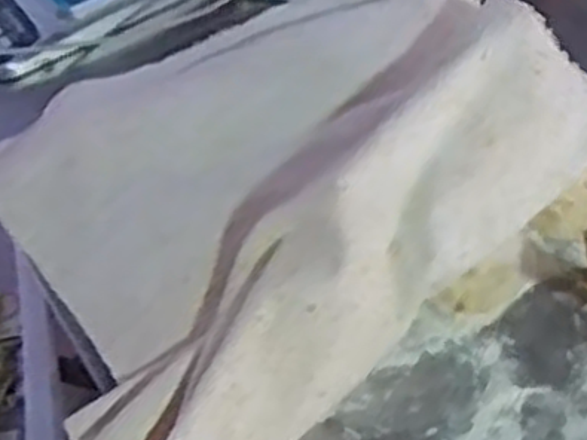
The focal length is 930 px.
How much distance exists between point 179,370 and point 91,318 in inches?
3.58

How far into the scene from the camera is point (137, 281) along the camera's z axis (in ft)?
2.069

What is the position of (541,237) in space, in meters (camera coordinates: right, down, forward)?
(0.170, 0.012, 0.628)

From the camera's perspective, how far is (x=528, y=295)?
614 mm

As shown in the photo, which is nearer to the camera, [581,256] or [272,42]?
[581,256]

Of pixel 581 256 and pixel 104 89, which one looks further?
pixel 104 89

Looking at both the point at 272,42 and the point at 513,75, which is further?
the point at 272,42

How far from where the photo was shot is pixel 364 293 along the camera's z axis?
1.825 feet

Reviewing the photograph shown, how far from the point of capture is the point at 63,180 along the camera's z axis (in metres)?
0.683

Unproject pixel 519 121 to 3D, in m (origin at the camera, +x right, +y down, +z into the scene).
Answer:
(0.148, -0.066, 0.603)

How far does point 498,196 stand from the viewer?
1.922 ft

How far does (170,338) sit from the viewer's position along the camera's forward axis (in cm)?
60.1

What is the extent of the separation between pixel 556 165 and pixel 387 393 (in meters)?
0.184

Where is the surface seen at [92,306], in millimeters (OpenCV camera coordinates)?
(-117, 53, 638)

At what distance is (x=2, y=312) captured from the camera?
3.726 feet

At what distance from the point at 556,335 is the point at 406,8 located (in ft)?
0.956

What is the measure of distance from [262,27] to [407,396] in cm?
32.5

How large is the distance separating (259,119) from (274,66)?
58mm

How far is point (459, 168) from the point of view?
23.03 inches

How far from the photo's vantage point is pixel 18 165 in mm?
696

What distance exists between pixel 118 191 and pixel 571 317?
0.310 metres
